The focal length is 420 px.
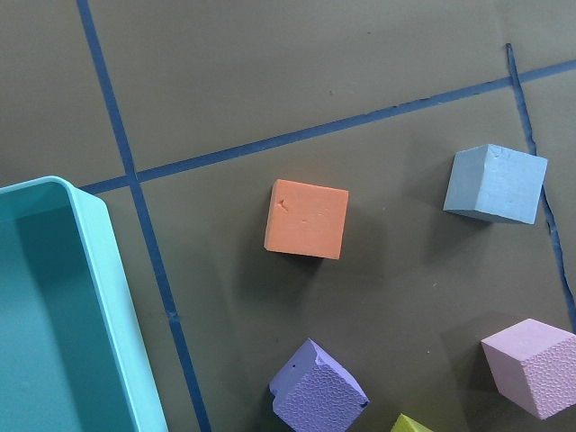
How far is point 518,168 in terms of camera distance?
37.8 cm

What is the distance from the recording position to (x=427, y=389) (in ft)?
1.40

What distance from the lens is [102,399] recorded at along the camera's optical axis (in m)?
0.38

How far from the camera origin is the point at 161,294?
39.3 centimetres

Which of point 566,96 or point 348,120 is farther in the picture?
point 566,96

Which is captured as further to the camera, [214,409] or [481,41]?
[481,41]

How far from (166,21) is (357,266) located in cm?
29.9

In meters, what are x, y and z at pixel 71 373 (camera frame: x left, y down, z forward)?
(0.198, 0.141, 0.380)

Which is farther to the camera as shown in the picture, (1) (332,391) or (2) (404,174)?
(2) (404,174)

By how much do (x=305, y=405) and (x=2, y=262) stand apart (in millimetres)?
295

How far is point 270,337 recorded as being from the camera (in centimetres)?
40.6

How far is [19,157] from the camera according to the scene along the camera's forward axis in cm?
37.8

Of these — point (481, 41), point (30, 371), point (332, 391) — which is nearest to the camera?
point (332, 391)

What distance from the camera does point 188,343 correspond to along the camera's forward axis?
397 millimetres

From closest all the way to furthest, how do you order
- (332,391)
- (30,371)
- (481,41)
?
(332,391) → (30,371) → (481,41)

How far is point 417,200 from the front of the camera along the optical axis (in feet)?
1.40

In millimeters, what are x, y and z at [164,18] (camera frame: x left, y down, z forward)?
(117, -189, 394)

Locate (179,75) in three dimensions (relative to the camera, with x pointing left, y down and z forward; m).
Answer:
(0.103, -0.136, 0.396)

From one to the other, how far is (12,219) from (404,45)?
408mm

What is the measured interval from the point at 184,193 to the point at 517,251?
0.35m

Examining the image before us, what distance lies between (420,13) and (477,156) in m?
0.16

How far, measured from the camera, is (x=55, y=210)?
1.243 ft

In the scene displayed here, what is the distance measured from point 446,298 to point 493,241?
78 millimetres
